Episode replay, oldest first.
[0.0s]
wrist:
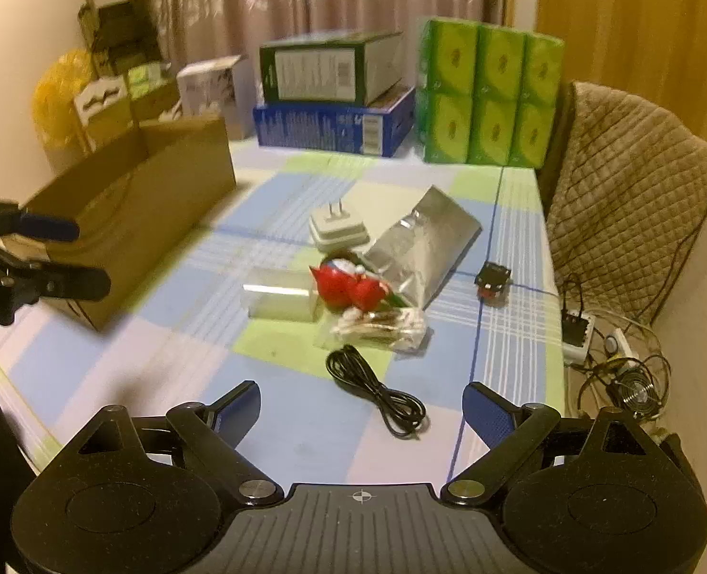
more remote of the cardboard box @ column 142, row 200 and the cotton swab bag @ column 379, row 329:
the cardboard box
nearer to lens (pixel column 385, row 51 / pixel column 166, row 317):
pixel column 166, row 317
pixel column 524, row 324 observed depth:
333 millimeters
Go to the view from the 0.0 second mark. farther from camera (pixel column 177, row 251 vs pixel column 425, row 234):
pixel column 177, row 251
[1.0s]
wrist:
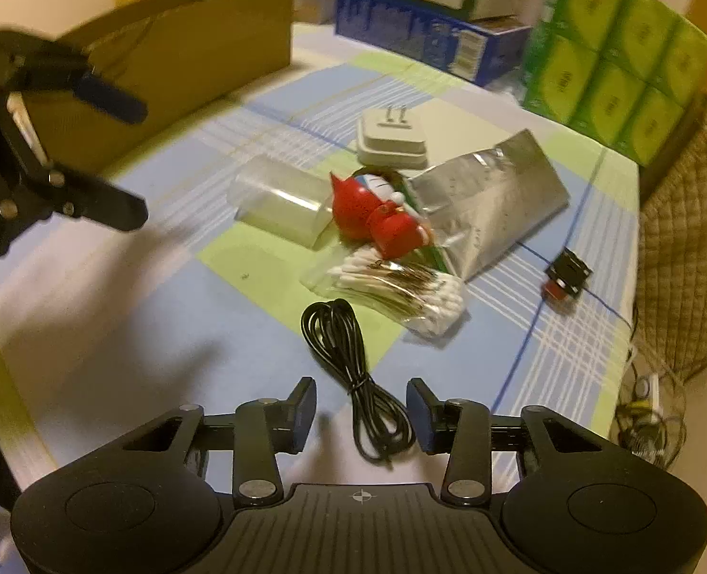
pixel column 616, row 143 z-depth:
391 millimeters
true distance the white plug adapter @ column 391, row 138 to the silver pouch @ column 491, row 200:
105 millimeters
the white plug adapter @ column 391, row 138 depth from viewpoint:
287 millimeters
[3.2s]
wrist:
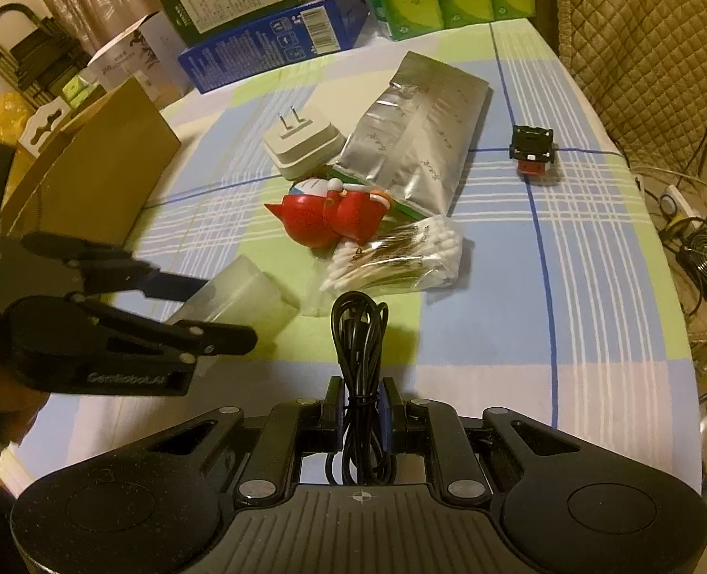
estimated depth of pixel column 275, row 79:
429 millimeters
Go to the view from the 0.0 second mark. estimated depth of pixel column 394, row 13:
1176 millimeters
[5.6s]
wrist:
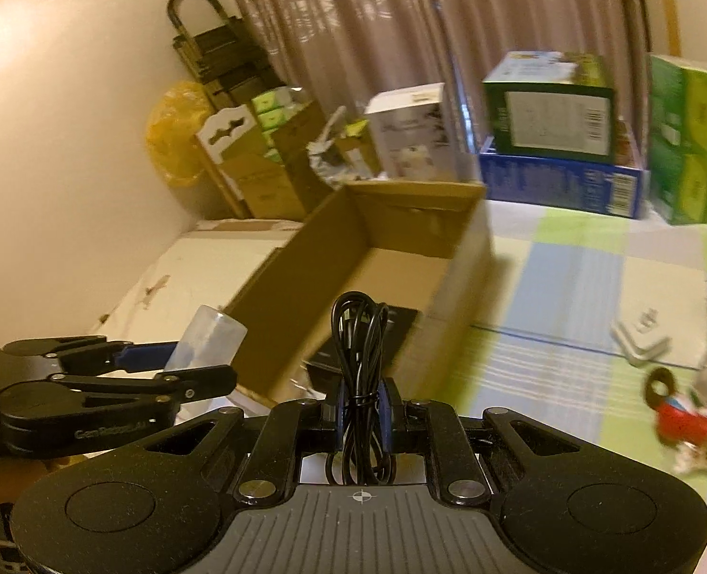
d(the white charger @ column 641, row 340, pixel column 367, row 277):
383 millimeters
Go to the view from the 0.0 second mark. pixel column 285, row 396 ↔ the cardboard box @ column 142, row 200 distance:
291 millimeters
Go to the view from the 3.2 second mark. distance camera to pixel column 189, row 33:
400 millimeters
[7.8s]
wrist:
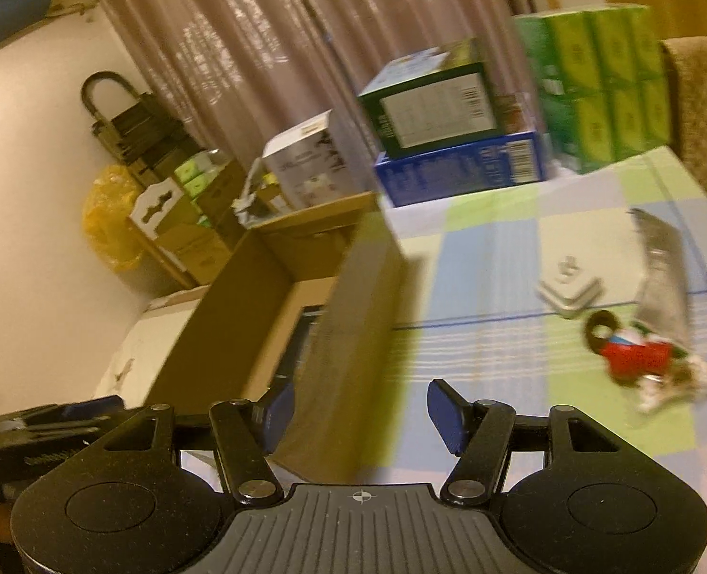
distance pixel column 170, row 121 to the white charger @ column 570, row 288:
2098 millimeters
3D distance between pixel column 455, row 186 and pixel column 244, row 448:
557 millimeters
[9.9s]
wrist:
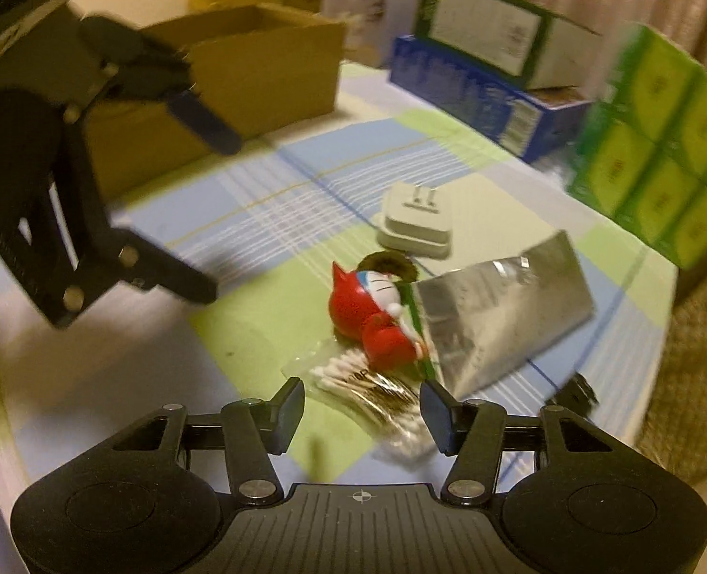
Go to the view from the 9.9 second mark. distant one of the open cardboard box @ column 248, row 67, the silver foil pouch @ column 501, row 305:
the open cardboard box
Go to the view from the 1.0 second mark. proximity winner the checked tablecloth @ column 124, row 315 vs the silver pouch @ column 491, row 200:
the checked tablecloth
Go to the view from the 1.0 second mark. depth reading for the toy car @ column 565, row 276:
229 millimeters
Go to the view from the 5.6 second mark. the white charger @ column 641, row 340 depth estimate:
283 millimeters
